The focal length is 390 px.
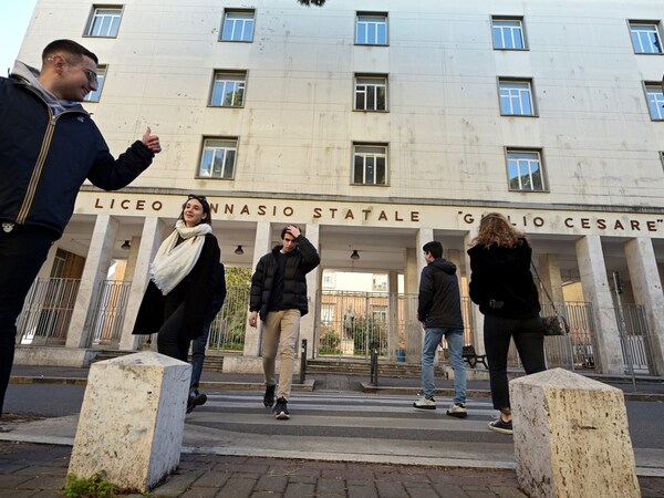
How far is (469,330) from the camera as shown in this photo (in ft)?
47.1

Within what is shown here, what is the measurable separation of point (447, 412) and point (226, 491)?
3.79 m

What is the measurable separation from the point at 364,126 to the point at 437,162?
3.12 meters

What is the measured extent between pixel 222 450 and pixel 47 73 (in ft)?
9.23

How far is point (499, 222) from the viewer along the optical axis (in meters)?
4.38

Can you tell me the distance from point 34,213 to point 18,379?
8.29 metres

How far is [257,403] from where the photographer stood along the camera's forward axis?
5.50 m

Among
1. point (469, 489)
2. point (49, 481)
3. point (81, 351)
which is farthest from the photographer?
point (81, 351)

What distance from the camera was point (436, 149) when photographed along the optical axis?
15.2 meters

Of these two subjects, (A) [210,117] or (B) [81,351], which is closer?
(B) [81,351]

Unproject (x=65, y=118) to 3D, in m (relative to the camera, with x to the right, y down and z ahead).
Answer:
(-1.66, -0.81, 2.31)

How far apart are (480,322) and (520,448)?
11547 millimetres

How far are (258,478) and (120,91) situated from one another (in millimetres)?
17096

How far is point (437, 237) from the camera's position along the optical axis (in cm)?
1524

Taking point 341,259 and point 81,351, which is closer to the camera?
point 81,351

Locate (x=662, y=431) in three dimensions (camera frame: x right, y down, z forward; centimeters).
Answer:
(390, 216, 497)

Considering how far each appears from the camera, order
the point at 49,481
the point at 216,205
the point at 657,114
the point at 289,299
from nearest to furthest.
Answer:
1. the point at 49,481
2. the point at 289,299
3. the point at 216,205
4. the point at 657,114

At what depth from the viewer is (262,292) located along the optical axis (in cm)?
482

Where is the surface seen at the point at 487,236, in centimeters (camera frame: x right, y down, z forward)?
(165, -14, 434)

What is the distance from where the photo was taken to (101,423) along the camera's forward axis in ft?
6.24

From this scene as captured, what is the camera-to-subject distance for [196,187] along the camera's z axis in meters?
14.1

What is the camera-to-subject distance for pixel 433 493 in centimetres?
217
